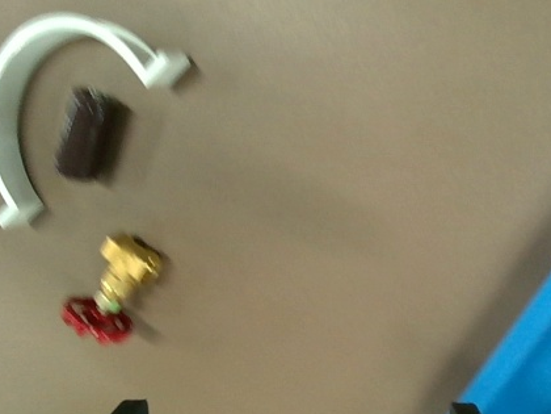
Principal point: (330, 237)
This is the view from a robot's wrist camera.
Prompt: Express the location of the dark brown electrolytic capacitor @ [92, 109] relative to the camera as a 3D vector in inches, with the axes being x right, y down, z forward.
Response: (-6.4, -3.4, 13.5)

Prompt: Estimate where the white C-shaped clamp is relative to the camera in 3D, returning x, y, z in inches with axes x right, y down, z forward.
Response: (-7.8, -5.5, 13.7)

